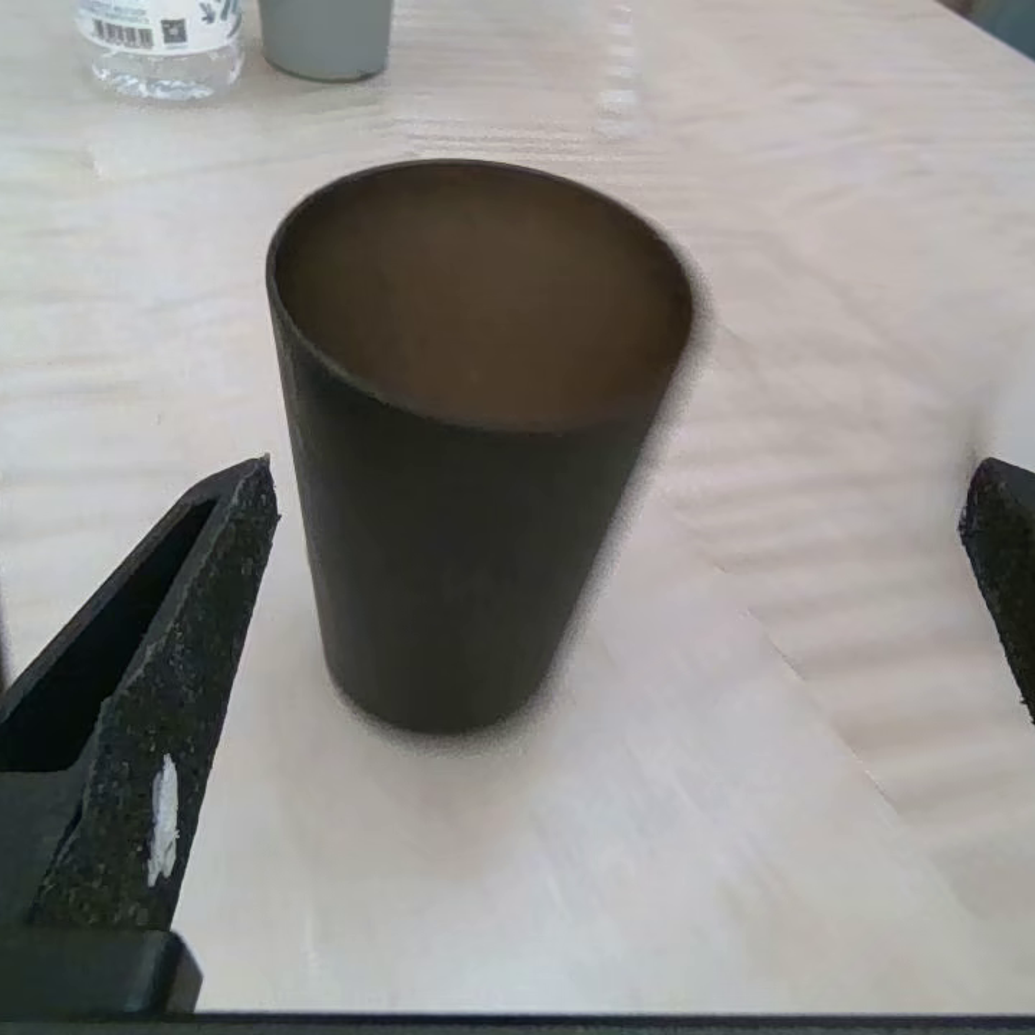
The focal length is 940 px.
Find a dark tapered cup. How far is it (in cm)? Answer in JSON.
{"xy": [480, 296], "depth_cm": 20.0}
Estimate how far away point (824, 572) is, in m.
0.281
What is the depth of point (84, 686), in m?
0.090
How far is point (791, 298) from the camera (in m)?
0.385
